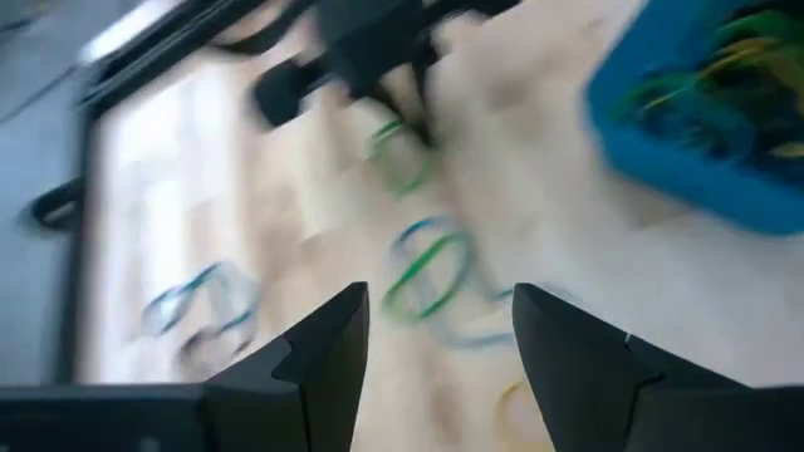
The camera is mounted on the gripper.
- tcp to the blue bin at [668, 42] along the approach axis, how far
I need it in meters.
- 0.181 m
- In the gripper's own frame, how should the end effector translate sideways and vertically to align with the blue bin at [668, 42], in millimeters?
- 154 mm right, then 80 mm up
